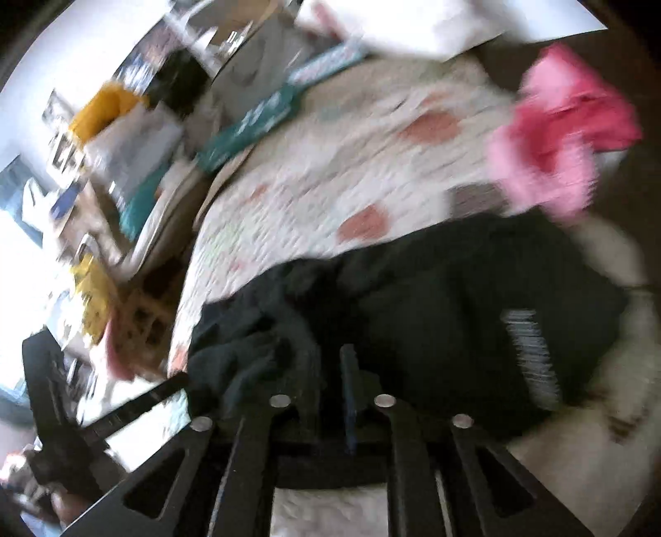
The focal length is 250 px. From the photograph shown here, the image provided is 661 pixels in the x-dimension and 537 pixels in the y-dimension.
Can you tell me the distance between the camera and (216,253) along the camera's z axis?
39.7 cm

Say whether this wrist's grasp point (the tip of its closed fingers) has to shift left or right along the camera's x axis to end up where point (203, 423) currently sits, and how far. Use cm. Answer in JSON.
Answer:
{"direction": "left", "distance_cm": 4.0}

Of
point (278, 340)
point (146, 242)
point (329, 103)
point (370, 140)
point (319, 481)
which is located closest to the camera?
point (319, 481)

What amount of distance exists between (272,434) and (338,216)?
10.40 inches

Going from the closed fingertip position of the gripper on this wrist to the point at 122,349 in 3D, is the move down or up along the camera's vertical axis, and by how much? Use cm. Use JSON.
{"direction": "down", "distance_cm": 19.4}

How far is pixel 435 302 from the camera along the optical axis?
0.15 meters

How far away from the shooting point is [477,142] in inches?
8.88

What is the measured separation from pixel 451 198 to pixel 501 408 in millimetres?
194

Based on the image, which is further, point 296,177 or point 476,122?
point 296,177

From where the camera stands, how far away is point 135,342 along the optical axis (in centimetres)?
74.2

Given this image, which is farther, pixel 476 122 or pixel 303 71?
pixel 303 71

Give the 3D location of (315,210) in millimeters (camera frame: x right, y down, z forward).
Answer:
(-14, -98, 326)

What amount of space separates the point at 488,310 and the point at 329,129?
18.17 inches

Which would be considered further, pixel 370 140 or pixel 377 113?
pixel 377 113

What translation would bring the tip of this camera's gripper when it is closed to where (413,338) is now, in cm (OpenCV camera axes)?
(5.2, -0.3, 1.8)

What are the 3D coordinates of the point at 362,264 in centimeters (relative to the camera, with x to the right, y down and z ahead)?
(2.8, -1.6, 20.1)

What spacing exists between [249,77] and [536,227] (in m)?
0.88

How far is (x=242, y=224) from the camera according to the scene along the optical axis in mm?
402

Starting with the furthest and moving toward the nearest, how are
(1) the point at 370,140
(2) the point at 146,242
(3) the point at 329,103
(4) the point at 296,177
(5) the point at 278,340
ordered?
(2) the point at 146,242
(3) the point at 329,103
(4) the point at 296,177
(1) the point at 370,140
(5) the point at 278,340

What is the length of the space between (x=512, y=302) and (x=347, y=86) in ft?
1.90

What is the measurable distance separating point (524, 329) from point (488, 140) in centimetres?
23.4

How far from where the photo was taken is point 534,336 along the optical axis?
102 millimetres

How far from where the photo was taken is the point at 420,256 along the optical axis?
16.8cm

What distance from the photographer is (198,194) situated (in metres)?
0.60

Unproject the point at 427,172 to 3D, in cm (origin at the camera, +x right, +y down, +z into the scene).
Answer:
(11.5, -12.7, 25.2)

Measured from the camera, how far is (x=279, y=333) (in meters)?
0.20

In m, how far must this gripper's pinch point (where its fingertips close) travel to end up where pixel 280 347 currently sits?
0.07
